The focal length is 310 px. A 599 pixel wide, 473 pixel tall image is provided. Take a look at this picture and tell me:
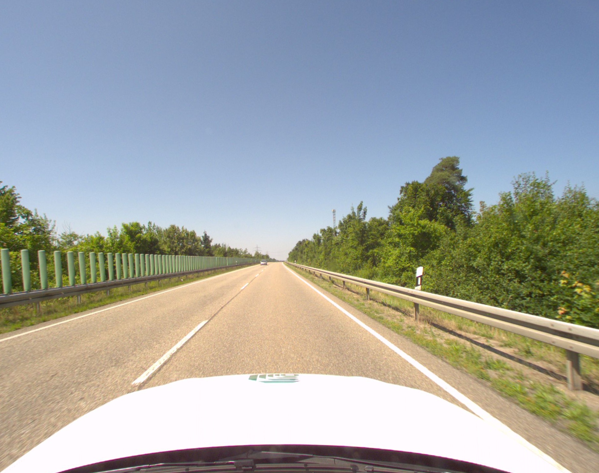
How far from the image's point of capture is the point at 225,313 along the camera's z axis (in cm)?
850

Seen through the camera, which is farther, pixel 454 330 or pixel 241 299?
pixel 241 299

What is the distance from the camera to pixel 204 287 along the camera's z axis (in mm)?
17156

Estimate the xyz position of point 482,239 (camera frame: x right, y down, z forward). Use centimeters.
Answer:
(572, 14, 1042)

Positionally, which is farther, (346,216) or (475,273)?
(346,216)

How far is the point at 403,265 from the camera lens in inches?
638

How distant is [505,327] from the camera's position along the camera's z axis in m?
4.74

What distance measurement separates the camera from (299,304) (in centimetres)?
1017

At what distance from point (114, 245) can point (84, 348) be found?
21859mm

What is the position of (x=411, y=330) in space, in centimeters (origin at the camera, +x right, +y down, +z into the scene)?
(228, 192, 654)

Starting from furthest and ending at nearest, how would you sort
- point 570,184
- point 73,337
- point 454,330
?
point 570,184, point 454,330, point 73,337

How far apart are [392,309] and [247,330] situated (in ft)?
16.7

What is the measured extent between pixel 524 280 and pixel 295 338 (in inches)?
283

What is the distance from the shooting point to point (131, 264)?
14.8 m

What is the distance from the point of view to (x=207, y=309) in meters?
9.23

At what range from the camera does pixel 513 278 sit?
369 inches

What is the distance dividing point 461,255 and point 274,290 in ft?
25.8

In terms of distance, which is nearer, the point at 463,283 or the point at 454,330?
the point at 454,330

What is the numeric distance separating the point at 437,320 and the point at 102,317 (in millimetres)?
8624

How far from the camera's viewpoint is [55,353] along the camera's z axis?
15.4 feet

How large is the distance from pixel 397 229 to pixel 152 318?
1365 cm

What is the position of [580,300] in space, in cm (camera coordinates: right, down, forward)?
(630, 146, 759)

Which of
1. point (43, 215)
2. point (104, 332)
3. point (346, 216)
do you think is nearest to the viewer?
point (104, 332)
